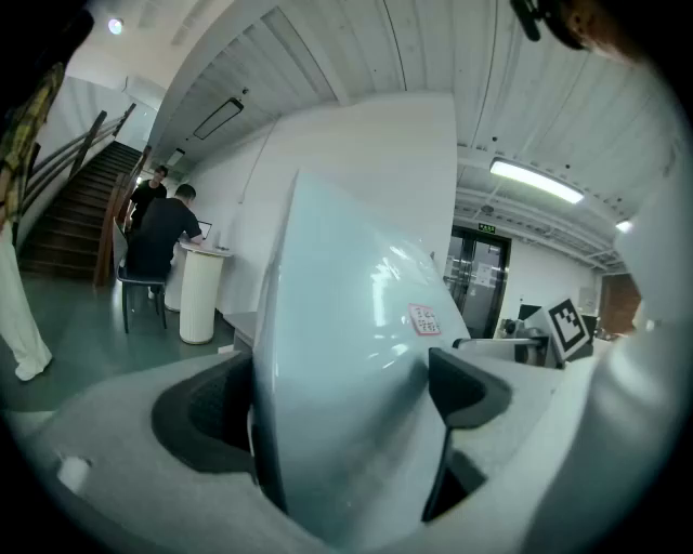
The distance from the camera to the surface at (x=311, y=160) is 1.2 meters.
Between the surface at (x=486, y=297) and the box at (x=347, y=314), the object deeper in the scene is the surface at (x=486, y=297).
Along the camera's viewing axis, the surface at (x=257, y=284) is 1.3 meters out.
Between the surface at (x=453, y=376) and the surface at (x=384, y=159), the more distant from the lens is the surface at (x=384, y=159).
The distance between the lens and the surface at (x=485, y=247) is 3.0 meters.
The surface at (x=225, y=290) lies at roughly 1.5 meters from the camera.
